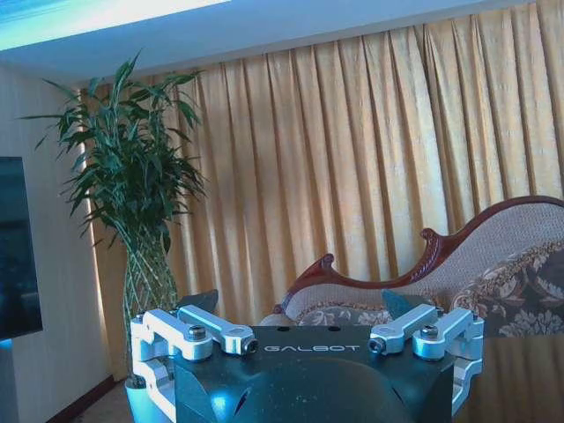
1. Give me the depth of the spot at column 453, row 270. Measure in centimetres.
About 182 cm from the camera.
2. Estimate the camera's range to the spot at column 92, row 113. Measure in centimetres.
181 cm, roughly.
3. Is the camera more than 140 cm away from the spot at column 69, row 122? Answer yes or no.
Yes.
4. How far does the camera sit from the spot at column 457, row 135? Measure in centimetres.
The camera is 238 cm from the spot at column 457, row 135.
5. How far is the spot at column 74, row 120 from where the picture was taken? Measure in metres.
Its depth is about 2.06 m.
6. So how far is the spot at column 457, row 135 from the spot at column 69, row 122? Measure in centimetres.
Somewhere around 250 cm.
